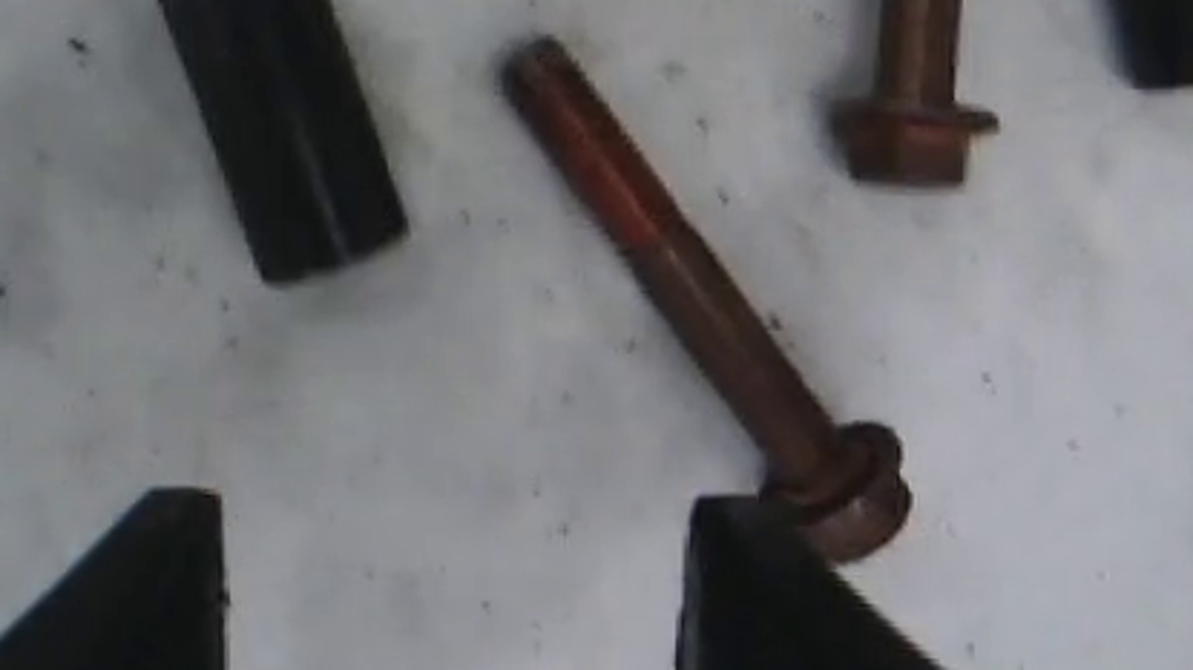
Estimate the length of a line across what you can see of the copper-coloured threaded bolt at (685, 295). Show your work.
Physical span: about 7.2 cm
Opposite edges: (504, 82), (890, 535)
Apparent span = sqrt((890 - 504)^2 + (535 - 82)^2) = 595 px
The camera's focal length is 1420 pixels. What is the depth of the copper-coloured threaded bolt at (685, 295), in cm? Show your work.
Depth = focal length * physical span / apparent span = 1420 * 7.2 / 595 = 17.2 cm
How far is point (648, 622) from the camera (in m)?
0.181
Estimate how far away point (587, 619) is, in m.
0.178
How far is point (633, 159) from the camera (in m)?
0.170
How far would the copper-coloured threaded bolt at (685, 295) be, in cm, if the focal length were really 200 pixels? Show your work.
Depth = focal length * physical span / apparent span = 200 * 7.2 / 595 = 2.4 cm
